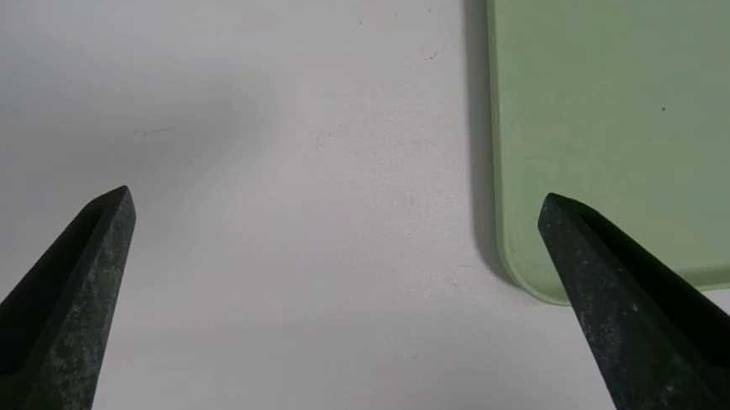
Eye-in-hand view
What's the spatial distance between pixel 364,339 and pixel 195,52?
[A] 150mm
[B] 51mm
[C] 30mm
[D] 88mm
[A]
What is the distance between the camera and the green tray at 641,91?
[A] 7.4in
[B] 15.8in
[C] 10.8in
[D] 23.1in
[C]
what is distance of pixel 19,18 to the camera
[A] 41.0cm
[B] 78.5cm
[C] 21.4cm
[C]
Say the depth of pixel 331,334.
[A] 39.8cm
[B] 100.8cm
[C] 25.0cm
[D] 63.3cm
[C]
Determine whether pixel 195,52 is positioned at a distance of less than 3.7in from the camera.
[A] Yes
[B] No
[B]
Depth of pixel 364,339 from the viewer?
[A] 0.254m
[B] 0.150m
[A]
